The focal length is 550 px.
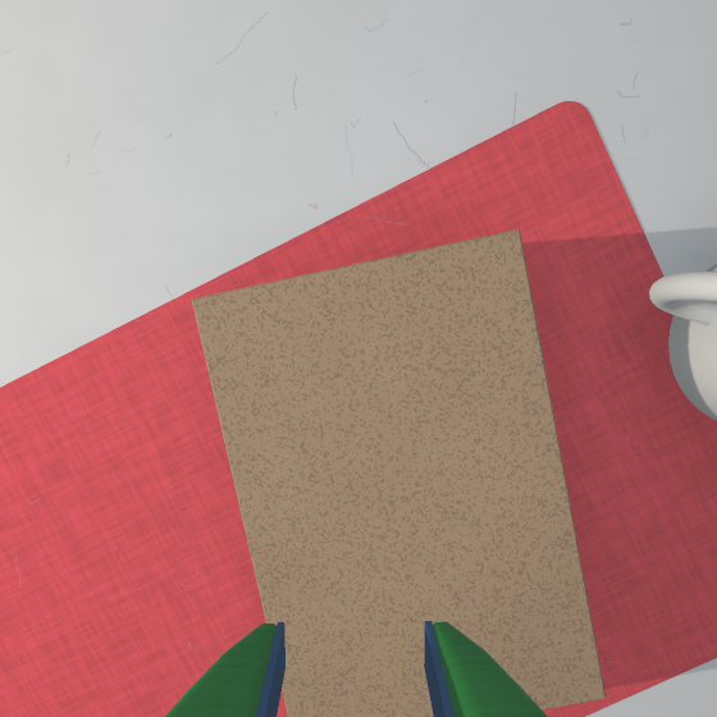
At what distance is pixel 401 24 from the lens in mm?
252

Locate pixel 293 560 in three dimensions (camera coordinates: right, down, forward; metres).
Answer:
(-0.026, 0.080, 0.219)

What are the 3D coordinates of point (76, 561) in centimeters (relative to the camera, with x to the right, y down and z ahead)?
(-14.0, 10.1, 27.4)

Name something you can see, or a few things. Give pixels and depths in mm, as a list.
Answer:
- box (402, 475): 215 mm

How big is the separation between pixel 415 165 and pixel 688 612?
254mm

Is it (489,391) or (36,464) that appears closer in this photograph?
(489,391)

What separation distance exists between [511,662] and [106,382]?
21.8cm

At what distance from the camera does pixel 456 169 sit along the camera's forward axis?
0.839 feet

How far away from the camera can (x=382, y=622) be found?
8.68 inches

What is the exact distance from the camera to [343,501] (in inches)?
8.53

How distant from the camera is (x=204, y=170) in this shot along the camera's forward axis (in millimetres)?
258

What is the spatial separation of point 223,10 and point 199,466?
21.3 cm

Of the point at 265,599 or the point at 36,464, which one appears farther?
the point at 36,464

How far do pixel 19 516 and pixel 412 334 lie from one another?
21.6 cm

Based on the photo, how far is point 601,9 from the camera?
0.819 ft

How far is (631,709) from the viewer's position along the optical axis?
0.904 feet

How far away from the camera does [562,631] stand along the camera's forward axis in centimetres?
21.9

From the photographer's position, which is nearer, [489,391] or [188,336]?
[489,391]
